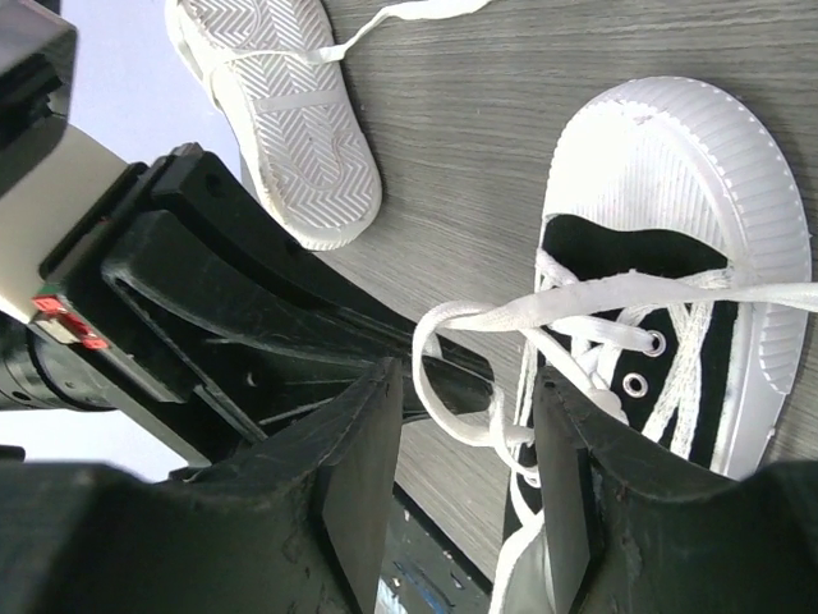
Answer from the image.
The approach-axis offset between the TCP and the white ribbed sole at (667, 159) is 0.062 metres.
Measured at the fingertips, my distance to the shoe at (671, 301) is 0.069 metres.
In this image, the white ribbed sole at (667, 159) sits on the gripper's right.
